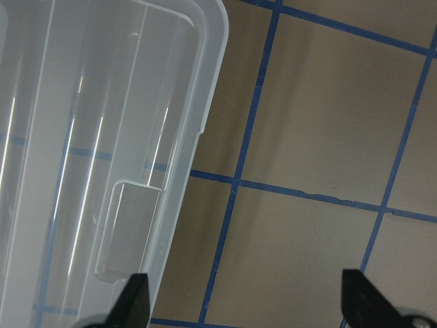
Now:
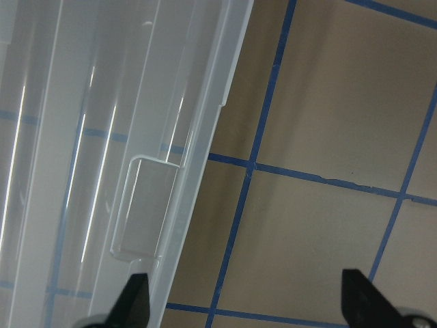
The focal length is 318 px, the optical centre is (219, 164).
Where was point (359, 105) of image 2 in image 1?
[339, 123]
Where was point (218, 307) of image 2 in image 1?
[206, 322]
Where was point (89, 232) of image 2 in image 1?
[77, 250]
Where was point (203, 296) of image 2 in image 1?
[190, 311]
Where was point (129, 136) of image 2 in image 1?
[116, 155]
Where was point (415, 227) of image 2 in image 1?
[396, 239]
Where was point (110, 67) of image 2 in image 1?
[97, 88]
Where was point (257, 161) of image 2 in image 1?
[241, 178]
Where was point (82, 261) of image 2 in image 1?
[68, 277]
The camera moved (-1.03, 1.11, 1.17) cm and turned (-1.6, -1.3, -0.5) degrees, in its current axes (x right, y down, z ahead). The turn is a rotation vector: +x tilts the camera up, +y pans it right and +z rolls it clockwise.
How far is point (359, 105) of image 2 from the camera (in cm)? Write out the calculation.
In image 1: (339, 123)
Lens distortion: small
With the camera's turn undone = (339, 123) rotated by (1.6, 1.3, 0.5) degrees = (348, 115)
Disparity in x = 348 - 359 = -11 px
Pixels from centre = 348 - 219 = 129 px
Depth = (focal length × move right - pixels from centre × move ahead) / disparity = (318 × (-1.03) - 129 × 1.17) / (-11) = (-327.54 - 150.93) / (-11) = -478.47 / (-11) = 43.5 cm
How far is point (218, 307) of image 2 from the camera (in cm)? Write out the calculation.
In image 1: (206, 322)
Lens distortion: small
With the camera's turn undone = (206, 322) rotated by (1.6, 1.3, 0.5) degrees = (212, 311)
Disparity in x = 212 - 218 = -6 px, too small to triangulate
Depth by eye ≈ 49.4 cm
